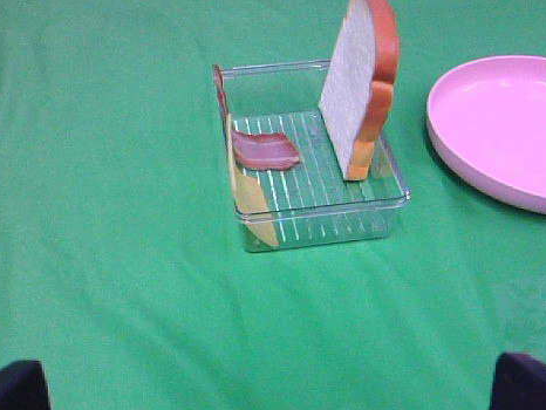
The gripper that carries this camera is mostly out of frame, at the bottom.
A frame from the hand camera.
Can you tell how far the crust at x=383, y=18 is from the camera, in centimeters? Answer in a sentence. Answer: It's 43.4 centimeters away.
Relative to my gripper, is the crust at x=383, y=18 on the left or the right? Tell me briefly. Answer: The crust at x=383, y=18? right.
